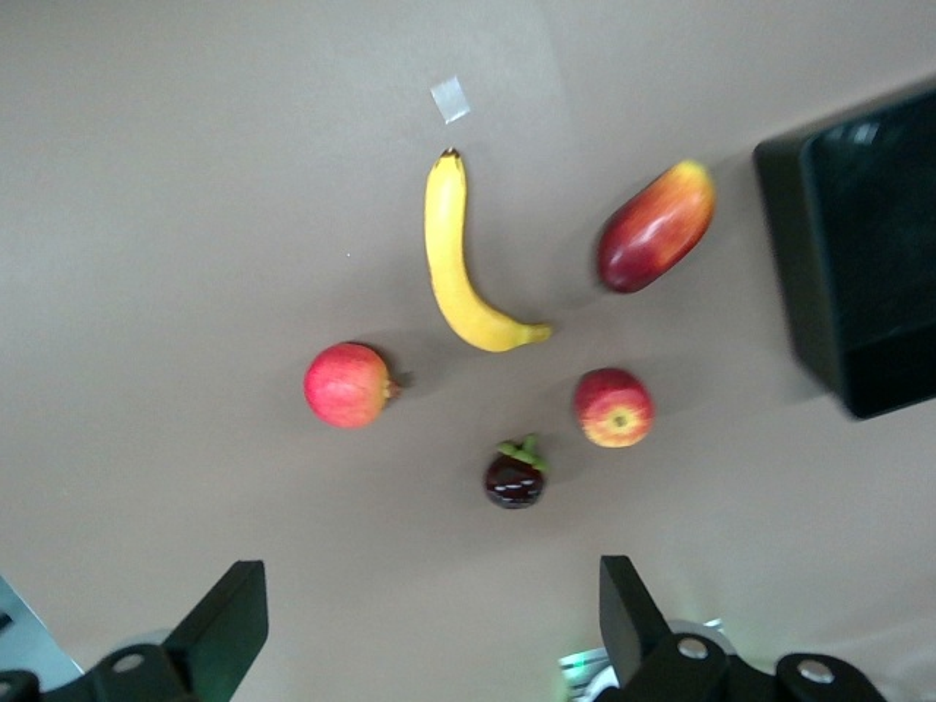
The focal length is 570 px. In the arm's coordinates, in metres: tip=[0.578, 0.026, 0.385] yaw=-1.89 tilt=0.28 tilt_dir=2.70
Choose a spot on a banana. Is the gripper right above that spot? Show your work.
Banana: at (486, 328)
Going straight down, the gripper lands at: (474, 272)
Offset right in the picture ≈ 0.011 m
Offset up in the picture ≈ -0.045 m
Picture right, in the arm's axes = (cos(yaw), sin(yaw)) = (cos(-1.89), sin(-1.89)) = (-0.314, -0.949)
Picture up, in the arm's axes = (-sin(yaw), cos(yaw)) = (0.949, -0.314)
Move = offset right × picture right + offset up × picture up = 0.011 × (-0.314, -0.949) + (-0.045) × (0.949, -0.314) = (-0.046, 0.004) m
Goal = tip + move = (0.578, 0.026) + (-0.046, 0.004) = (0.532, 0.030) m
Length of the move = √((-0.046)² + 0.004²) = 0.046 m
Lined up (within 0.02 m)? 0.046 ≥ 0.02, so no
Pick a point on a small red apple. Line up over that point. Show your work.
Small red apple: at (612, 401)
Going straight down, the gripper lands at: (474, 272)
Offset right in the picture ≈ 0.121 m
Offset up in the picture ≈ -0.102 m
Picture right, in the arm's axes = (cos(yaw), sin(yaw)) = (cos(-1.89), sin(-1.89)) = (-0.314, -0.949)
Picture up, in the arm's axes = (-sin(yaw), cos(yaw)) = (0.949, -0.314)
Move = offset right × picture right + offset up × picture up = 0.121 × (-0.314, -0.949) + (-0.102) × (0.949, -0.314) = (-0.135, -0.083) m
Goal = tip + move = (0.578, 0.026) + (-0.135, -0.083) = (0.443, -0.057) m
Length of the move = √((-0.135)² + (-0.083)²) = 0.158 m
Lined up before the move (within 0.02 m)? 0.158 ≥ 0.02, so no
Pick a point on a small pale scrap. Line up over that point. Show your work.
Small pale scrap: at (449, 98)
Going straight down, the gripper lands at: (474, 272)
Offset right in the picture ≈ -0.019 m
Offset up in the picture ≈ 0.150 m
Picture right, in the arm's axes = (cos(yaw), sin(yaw)) = (cos(-1.89), sin(-1.89)) = (-0.314, -0.949)
Picture up, in the arm's axes = (-sin(yaw), cos(yaw)) = (0.949, -0.314)
Move = offset right × picture right + offset up × picture up = -0.019 × (-0.314, -0.949) + 0.150 × (0.949, -0.314) = (0.148, -0.029) m
Goal = tip + move = (0.578, 0.026) + (0.148, -0.029) = (0.726, -0.003) m
Length of the move = √(0.148² + (-0.029)²) = 0.151 m
Lined up before the move (within 0.02 m)? 0.151 ≥ 0.02, so no
